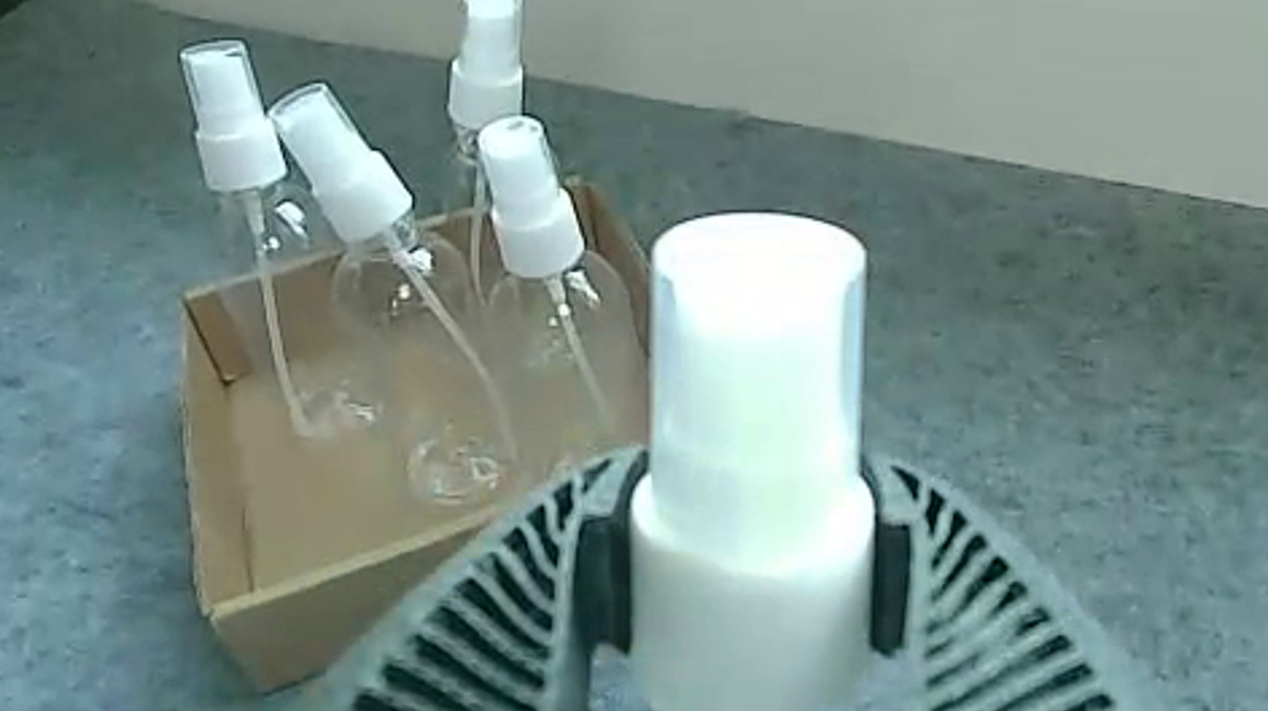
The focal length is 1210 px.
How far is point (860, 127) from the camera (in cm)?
56.5
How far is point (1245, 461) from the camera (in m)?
0.40
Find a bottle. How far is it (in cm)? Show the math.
Location: (561, 332)
Endpoints: (486, 312), (615, 276)
Size in the image = sqrt((615 - 486)^2 + (312 - 276)^2) = 134 px
Real size: about 3.9 cm
Depth = focal length * real size / size in the image = 1210 * 3.9 / 134 = 35.2 cm
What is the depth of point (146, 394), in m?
0.46
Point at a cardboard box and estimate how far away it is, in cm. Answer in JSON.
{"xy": [316, 534], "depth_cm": 40.1}
